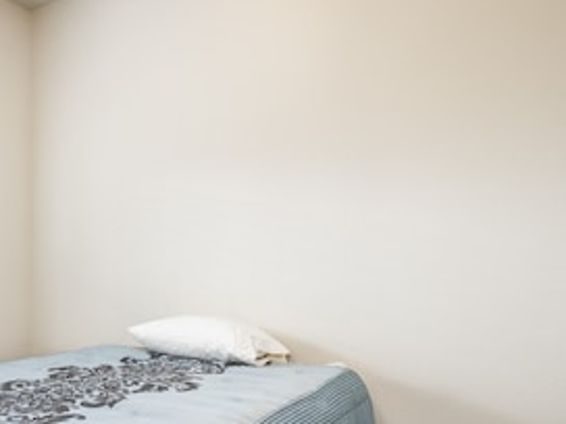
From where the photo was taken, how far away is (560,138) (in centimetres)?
244

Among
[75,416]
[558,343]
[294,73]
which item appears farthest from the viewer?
[294,73]

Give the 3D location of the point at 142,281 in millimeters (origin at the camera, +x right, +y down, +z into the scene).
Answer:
(-813, 401, 3077)

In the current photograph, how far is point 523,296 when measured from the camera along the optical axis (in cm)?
240

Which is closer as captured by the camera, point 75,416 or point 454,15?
point 75,416

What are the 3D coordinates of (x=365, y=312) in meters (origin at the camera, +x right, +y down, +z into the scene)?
(0.33, 0.46, 2.59)

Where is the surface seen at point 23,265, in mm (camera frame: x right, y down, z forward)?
(-1717, 339, 3375)

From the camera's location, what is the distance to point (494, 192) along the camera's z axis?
249cm

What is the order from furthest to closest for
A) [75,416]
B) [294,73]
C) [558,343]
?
[294,73]
[558,343]
[75,416]

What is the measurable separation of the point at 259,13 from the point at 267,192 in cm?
90

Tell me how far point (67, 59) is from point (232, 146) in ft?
4.54

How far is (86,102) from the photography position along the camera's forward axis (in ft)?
11.1

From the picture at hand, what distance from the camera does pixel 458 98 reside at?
2.59 metres

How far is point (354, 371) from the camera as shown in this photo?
2.51m

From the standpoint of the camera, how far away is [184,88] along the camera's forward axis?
10.2 feet

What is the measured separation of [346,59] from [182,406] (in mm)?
1823

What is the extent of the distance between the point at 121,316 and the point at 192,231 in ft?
2.26

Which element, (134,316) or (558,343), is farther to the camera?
(134,316)

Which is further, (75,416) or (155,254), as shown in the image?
(155,254)

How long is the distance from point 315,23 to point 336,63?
23 centimetres

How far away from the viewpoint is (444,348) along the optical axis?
2.47 m

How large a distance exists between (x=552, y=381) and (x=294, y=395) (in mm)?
1064

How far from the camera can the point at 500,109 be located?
2.53 meters
